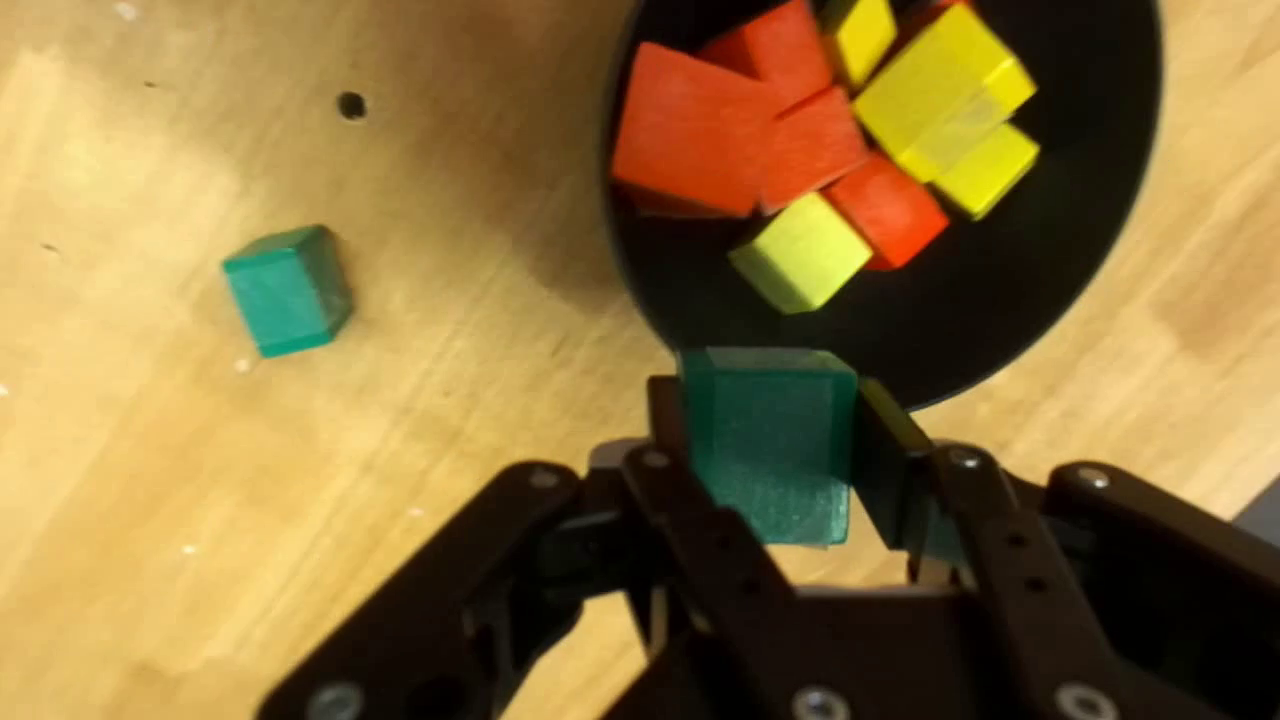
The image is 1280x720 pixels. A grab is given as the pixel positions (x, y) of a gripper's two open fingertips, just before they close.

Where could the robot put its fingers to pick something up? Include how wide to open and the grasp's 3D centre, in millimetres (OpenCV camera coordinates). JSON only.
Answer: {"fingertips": [[213, 304], [387, 265]], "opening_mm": 61, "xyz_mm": [-120, -28, 257]}

